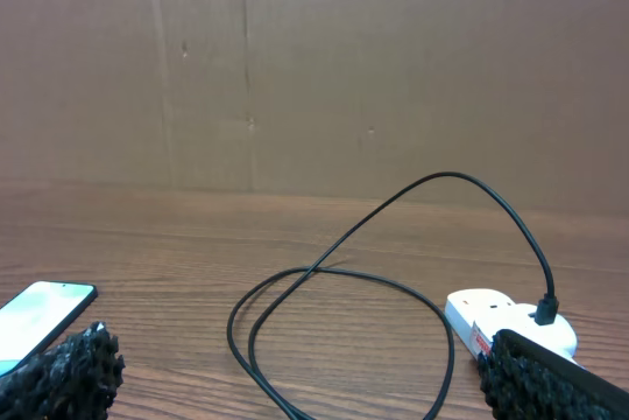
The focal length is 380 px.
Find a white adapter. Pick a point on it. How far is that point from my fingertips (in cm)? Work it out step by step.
Where the fingertips would meet: pixel (306, 347), depth ≈ 9.5 cm
White adapter: pixel (475, 320), depth ≈ 30.3 cm
Ahead = object depth − fingertip depth = 30.3 − 9.5 = 20.8 cm
Right of the fingertips ≈ 13.6 cm
Down from the fingertips ≈ 5.5 cm
Distance = √(ahead² + right² + down²) = √(20.8² + 13.6² + 5.5²) = 25.5 cm
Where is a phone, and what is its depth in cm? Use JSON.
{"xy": [20, 330], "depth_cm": 34.1}
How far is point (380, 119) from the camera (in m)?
0.58
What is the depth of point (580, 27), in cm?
49.6
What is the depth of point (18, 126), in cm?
66.7
